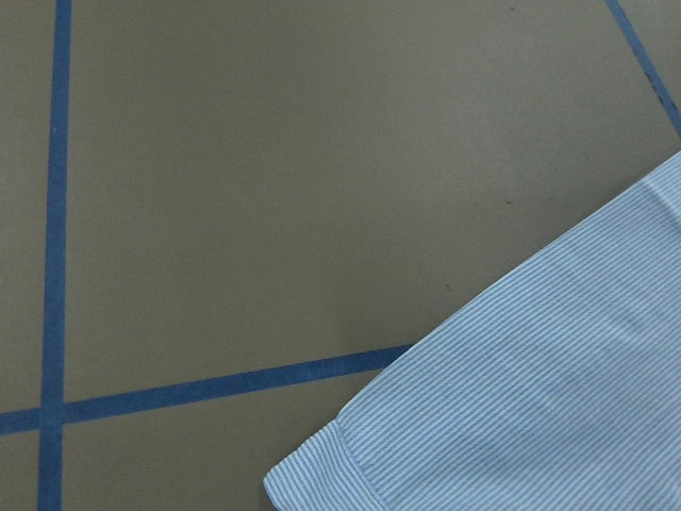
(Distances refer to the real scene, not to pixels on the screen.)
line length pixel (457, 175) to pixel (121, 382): 22 centimeters.
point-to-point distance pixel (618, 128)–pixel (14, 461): 39 centimeters.
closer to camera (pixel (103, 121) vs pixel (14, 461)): Pixel (14, 461).
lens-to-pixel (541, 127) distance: 33 centimeters.
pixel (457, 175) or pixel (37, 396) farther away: Pixel (457, 175).
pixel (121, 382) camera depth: 24 centimeters.
